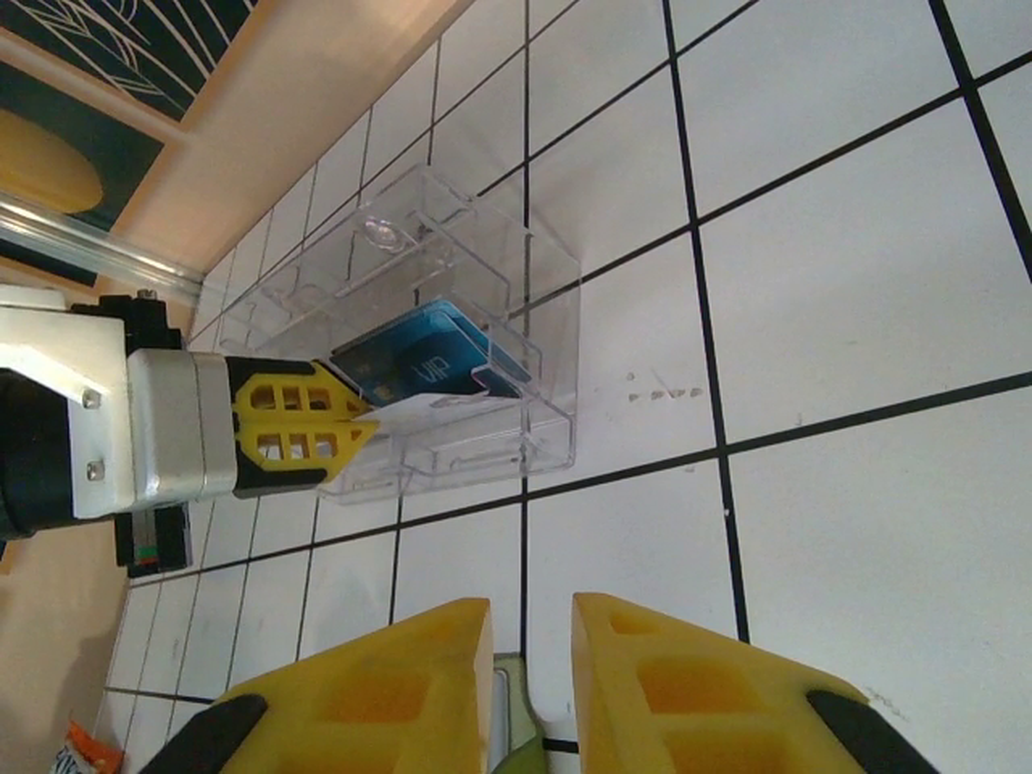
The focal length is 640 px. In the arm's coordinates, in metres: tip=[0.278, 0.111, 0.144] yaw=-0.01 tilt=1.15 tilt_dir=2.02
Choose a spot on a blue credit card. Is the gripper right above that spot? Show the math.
Blue credit card: pixel (431, 347)
Where the gripper would land: (867, 673)
Error right in the picture ≈ -0.120 m
Error up in the picture ≈ 0.133 m
Picture right, in the arm's axes = (cos(yaw), sin(yaw)) = (cos(-0.01), sin(-0.01)) = (1.000, -0.010)
Picture up, in the arm's axes = (-sin(yaw), cos(yaw)) = (0.010, 1.000)
Move = error right × picture right + error up × picture up = -0.120 × (1.000, -0.010) + 0.133 × (0.010, 1.000) = (-0.119, 0.134) m
New position = tip + move = (0.278, 0.111) + (-0.119, 0.134) = (0.159, 0.245) m
Distance to move = √((-0.119)² + 0.134²) = 0.179 m
Lined up (within 0.02 m)? 0.179 ≥ 0.02, so no
